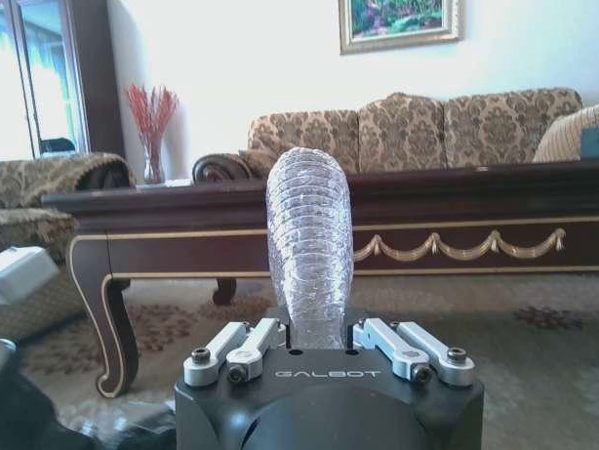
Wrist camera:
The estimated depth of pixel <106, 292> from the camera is 0.89 m.
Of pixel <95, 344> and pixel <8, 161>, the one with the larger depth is pixel <8, 161>.
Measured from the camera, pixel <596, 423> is 0.73 m away.
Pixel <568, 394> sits 0.83 m from the camera.
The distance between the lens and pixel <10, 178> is 1.60 m.
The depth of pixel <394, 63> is 2.62 m.
